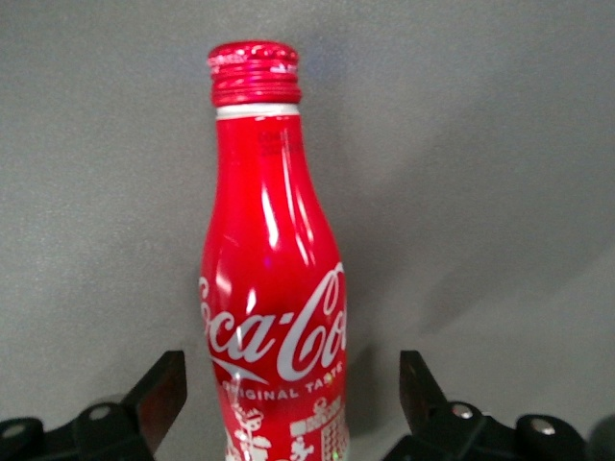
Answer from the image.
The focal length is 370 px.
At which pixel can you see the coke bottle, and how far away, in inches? (275, 288), 4 in
